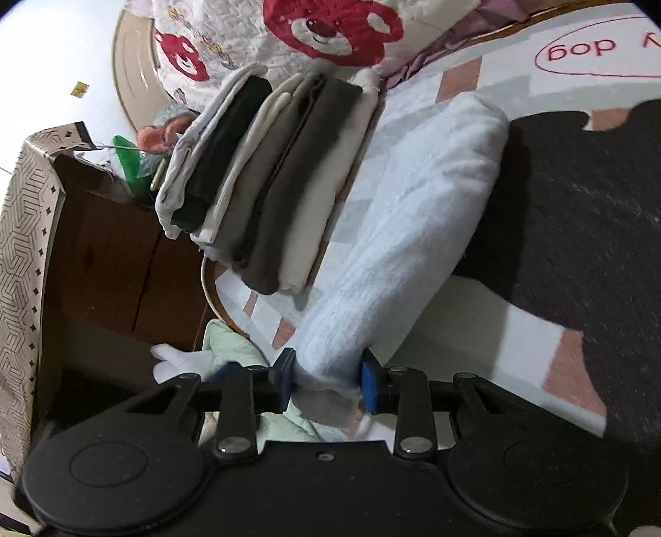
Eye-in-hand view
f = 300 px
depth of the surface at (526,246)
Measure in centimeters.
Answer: Roughly 17.3 centimeters from the viewpoint.
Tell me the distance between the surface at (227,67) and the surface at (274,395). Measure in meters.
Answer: 0.779 meters
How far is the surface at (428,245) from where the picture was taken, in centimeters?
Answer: About 14.6 centimeters.
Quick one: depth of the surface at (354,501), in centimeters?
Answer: Roughly 4.4 centimeters from the viewpoint.
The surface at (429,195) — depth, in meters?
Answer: I'd say 0.156 meters.
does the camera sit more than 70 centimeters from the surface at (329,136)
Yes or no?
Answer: no
